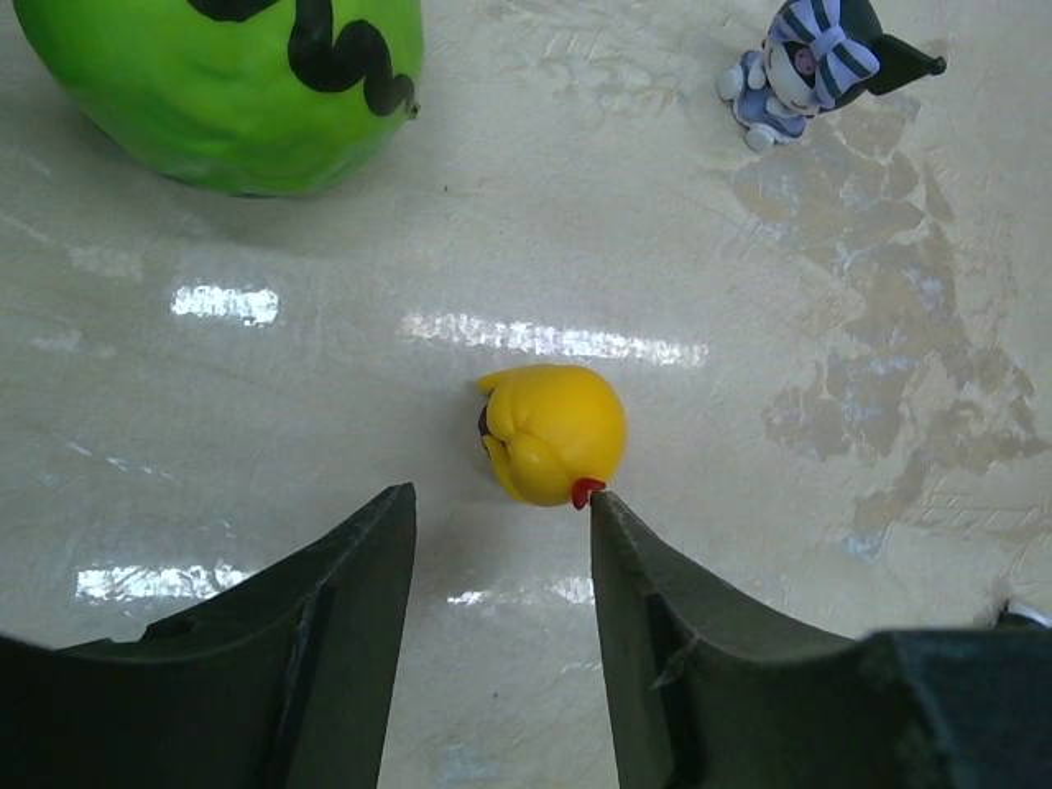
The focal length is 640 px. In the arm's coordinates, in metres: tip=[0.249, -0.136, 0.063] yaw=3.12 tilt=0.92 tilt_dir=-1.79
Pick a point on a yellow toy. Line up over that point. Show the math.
Yellow toy: pixel (553, 428)
Spot straight below the gripper: (466, 487)
Offset right in the image ≈ 0.012 m
Offset up in the image ≈ 0.017 m
Image right, in the arm's axes = (cos(yaw), sin(yaw)) = (cos(3.12), sin(3.12)) = (-1.000, 0.022)
Image up, in the arm's axes = (-sin(yaw), cos(yaw)) = (-0.022, -1.000)
Move = offset right × image right + offset up × image up = 0.012 × (-1.000, 0.022) + 0.017 × (-0.022, -1.000) = (-0.012, -0.017) m
Target = tip + move = (0.249, -0.136) + (-0.012, -0.017) = (0.237, -0.153) m
Distance to move = √((-0.012)² + (-0.017)²) = 0.021 m
Already lined up (within 0.02 m)? 0.021 ≥ 0.02, so no
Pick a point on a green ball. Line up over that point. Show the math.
Green ball: pixel (242, 97)
Spot straight below the gripper: (466, 487)
Offset right in the image ≈ -0.055 m
Offset up in the image ≈ 0.081 m
Image right, in the arm's axes = (cos(yaw), sin(yaw)) = (cos(3.12), sin(3.12)) = (-1.000, 0.022)
Image up, in the arm's axes = (-sin(yaw), cos(yaw)) = (-0.022, -1.000)
Move = offset right × image right + offset up × image up = -0.055 × (-1.000, 0.022) + 0.081 × (-0.022, -1.000) = (0.053, -0.082) m
Target = tip + move = (0.249, -0.136) + (0.053, -0.082) = (0.302, -0.218) m
Distance to move = √(0.053² + (-0.082)²) = 0.098 m
Already lined up (within 0.02 m)? 0.098 ≥ 0.02, so no
